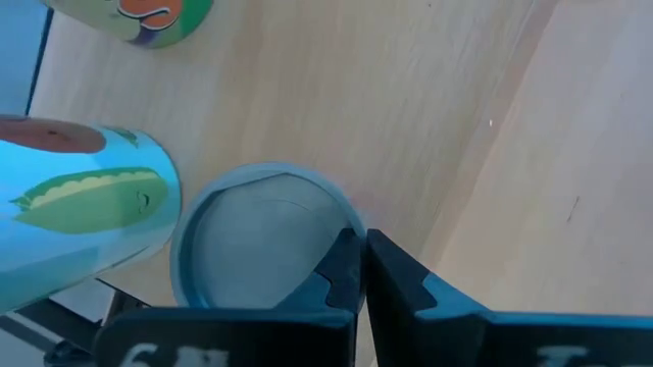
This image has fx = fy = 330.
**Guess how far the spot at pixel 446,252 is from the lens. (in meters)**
0.27 meters

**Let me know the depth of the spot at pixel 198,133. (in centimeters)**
14 centimeters

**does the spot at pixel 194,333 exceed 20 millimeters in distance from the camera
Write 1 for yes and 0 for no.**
1

